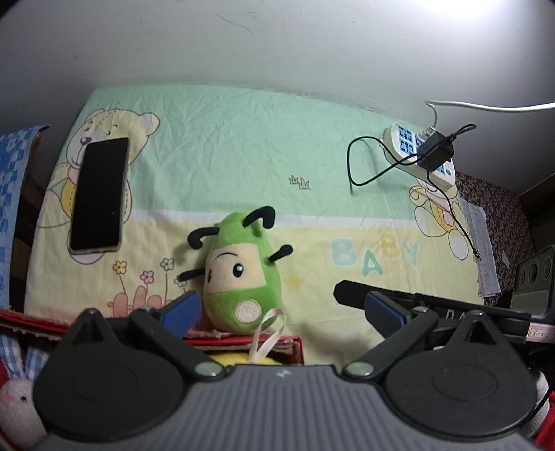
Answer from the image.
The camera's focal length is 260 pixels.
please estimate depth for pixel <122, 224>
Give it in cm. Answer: Measured from the camera, pixel <122, 224> is 26.4 cm away.
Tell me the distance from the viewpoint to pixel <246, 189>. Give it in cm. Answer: Looking through the camera, pixel <246, 189> is about 33.6 cm away.
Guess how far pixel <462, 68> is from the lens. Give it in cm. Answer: Pixel <462, 68> is at a depth of 34.8 cm.
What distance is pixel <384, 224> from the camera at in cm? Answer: Pixel <384, 224> lies at roughly 38.2 cm from the camera.
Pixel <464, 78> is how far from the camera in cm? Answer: From the lens, pixel <464, 78> is about 37.4 cm away.
